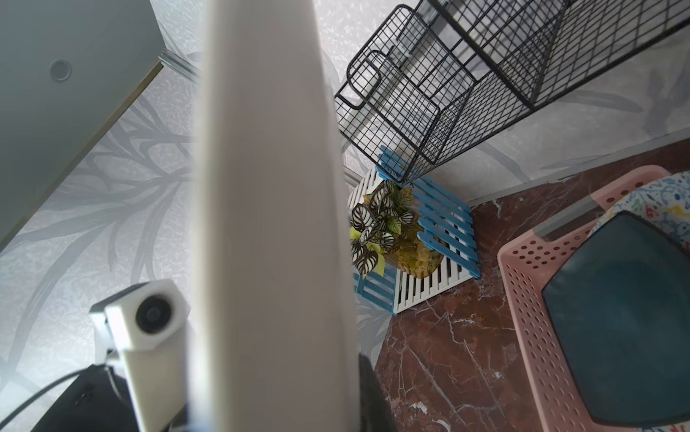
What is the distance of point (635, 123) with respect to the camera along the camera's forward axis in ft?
1.34

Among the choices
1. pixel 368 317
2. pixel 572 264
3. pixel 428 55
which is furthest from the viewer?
pixel 368 317

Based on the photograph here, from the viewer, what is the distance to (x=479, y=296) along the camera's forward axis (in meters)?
0.54

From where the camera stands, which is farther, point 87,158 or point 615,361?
point 87,158

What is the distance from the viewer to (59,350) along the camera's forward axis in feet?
1.86

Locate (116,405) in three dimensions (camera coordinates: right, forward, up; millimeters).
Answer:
(-164, 178, -127)

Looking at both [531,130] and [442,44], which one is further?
[531,130]

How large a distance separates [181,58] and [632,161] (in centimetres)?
103.8

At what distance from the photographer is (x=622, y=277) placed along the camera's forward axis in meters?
0.30

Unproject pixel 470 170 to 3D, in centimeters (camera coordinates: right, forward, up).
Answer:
(30.9, 63.9, 10.5)

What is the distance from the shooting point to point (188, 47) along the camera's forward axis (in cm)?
68.5

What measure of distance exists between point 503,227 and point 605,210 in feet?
0.70

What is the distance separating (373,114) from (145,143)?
0.63 m

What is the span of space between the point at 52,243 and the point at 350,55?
80.1 cm

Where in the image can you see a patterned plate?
(673, 202)

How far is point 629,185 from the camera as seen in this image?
332mm

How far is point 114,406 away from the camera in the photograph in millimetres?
178

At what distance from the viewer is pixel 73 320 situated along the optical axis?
1.918ft

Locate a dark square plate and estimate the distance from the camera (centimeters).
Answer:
(635, 324), 28.2 centimeters
